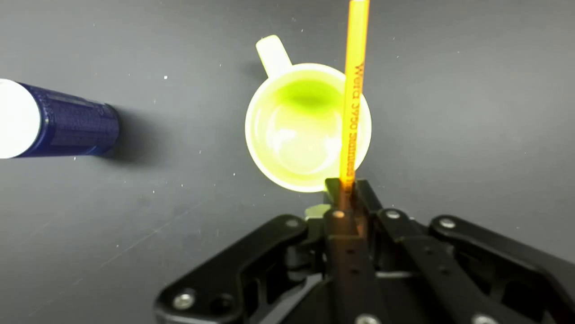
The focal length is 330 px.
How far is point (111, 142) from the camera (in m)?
0.31
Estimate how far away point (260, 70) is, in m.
0.32
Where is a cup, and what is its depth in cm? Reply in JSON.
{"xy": [294, 114], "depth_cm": 30.8}
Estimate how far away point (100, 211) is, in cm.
32.7
